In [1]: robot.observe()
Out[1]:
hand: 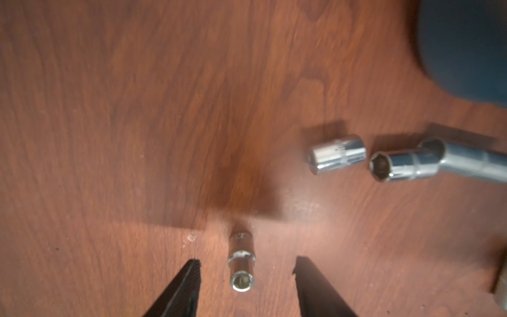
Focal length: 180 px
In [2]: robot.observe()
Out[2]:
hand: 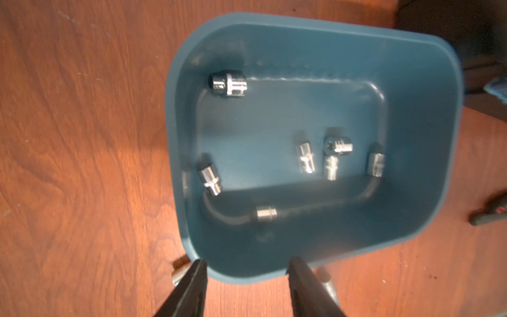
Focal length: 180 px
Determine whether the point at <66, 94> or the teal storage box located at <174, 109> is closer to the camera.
teal storage box located at <174, 109>
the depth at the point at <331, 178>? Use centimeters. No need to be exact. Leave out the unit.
21
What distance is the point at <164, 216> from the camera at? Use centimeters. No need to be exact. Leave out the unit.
18
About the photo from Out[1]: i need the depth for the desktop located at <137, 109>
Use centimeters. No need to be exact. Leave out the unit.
9
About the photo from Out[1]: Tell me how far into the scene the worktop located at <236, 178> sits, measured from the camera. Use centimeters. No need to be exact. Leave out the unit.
11
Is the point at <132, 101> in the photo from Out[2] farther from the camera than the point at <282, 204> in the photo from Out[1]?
yep
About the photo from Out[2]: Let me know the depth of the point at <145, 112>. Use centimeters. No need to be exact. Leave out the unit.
16
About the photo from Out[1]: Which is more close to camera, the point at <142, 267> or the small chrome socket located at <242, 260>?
small chrome socket located at <242, 260>
